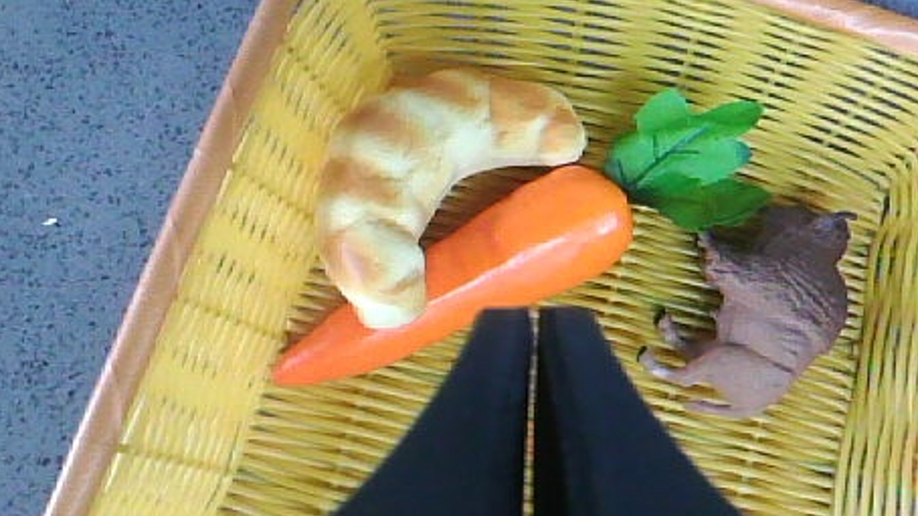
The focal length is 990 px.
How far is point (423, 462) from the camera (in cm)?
8.0
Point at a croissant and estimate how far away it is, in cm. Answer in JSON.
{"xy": [423, 181], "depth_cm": 34.3}
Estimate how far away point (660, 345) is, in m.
0.369
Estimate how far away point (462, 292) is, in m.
0.346
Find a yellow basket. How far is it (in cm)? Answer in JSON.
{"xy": [278, 61], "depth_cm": 33.4}
